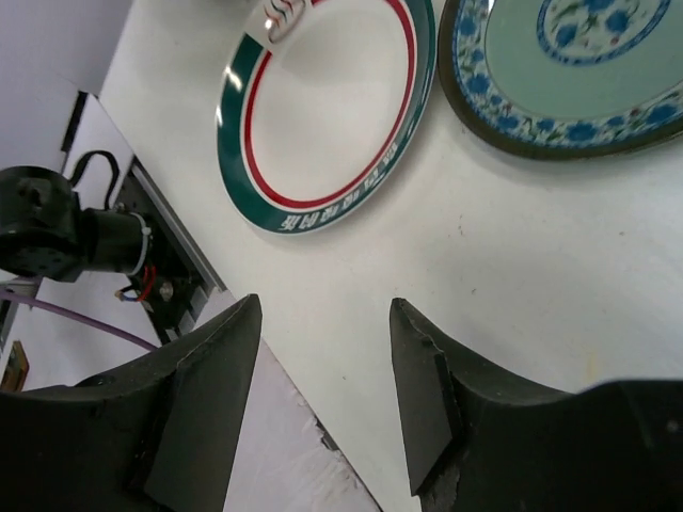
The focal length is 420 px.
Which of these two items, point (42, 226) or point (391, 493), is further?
point (42, 226)

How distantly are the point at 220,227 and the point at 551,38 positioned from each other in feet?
0.920

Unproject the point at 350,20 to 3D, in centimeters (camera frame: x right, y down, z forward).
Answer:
(0.6, -17.1, 29.3)

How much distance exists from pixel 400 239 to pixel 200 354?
177 millimetres

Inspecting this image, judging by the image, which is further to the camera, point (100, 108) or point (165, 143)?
point (100, 108)

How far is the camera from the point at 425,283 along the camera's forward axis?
240 millimetres

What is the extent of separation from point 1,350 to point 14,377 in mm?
107

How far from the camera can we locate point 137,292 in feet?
1.456

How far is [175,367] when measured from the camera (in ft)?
0.275

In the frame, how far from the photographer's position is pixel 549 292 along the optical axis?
19.8cm

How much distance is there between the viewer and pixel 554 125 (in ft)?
0.653

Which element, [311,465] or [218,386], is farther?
[311,465]

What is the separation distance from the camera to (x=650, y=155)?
177 mm

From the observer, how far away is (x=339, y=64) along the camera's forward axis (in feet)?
0.972

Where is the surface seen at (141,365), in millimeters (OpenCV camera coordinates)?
(-42, 21, 86)

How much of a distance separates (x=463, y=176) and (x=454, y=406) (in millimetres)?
183

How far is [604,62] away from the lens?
19.1 centimetres

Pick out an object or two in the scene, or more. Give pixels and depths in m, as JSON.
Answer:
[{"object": "blue-green plate", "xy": [566, 75], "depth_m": 0.200}]
